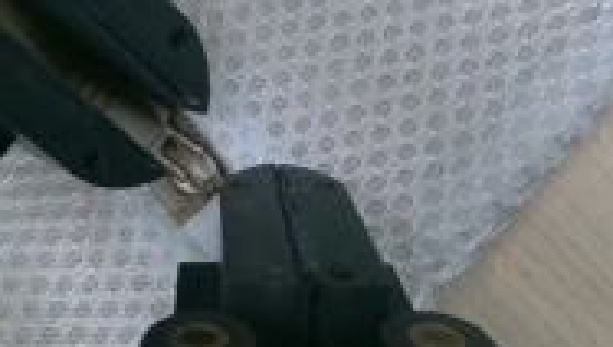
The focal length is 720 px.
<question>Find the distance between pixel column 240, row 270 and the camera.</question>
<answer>2.8 in</answer>
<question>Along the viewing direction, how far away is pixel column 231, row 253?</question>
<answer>3.0 in</answer>
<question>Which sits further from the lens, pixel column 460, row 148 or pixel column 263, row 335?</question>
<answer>pixel column 460, row 148</answer>
